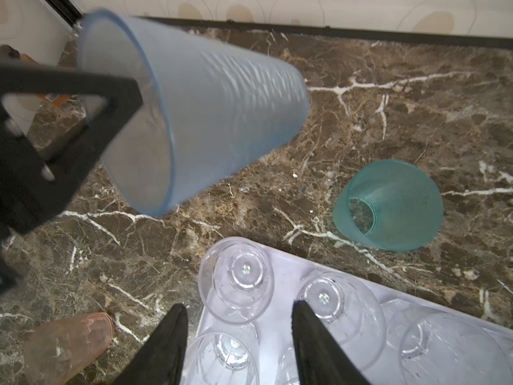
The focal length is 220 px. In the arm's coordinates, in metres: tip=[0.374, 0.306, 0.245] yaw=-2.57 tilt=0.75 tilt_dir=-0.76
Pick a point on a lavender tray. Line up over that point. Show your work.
Lavender tray: at (283, 265)
Where the gripper would land: (269, 273)
Gap right in the picture ≈ 0.017 m
Gap up in the picture ≈ 0.006 m
Picture right, in the arm's axes = (cos(yaw), sin(yaw)) = (cos(-2.57), sin(-2.57)) = (-0.841, -0.541)
Picture up, in the arm's axes = (-sin(yaw), cos(yaw)) = (0.541, -0.841)
Move = gap right · picture right + gap up · picture up = 0.017 · (-0.841, -0.541) + 0.006 · (0.541, -0.841) = (-0.011, -0.014) m
Target = tip + move = (0.374, 0.306) + (-0.011, -0.014) = (0.363, 0.292) m
Distance to move = √((-0.011)² + (-0.014)²) = 0.018 m
Lined up before moving (within 0.02 m)? 0.018 < 0.02, so yes
